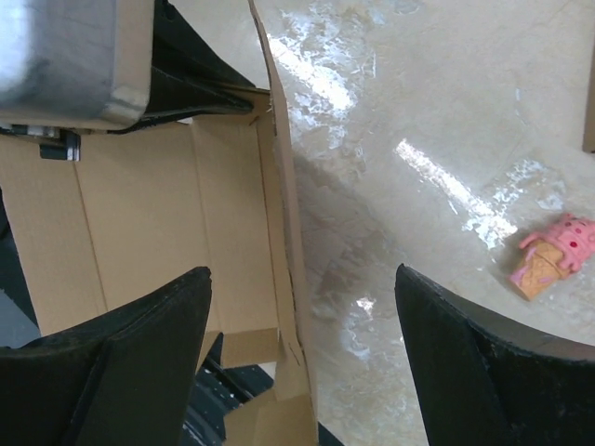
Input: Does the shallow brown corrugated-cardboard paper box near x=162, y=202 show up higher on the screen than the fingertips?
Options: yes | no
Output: yes
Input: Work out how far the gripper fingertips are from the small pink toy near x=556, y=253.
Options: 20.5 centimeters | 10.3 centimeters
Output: 20.5 centimeters
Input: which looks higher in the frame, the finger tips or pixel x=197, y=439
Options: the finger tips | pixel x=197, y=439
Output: the finger tips
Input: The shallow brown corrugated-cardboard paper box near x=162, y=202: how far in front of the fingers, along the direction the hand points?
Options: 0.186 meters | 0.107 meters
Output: 0.107 meters
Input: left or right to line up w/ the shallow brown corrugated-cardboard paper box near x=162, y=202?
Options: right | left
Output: left
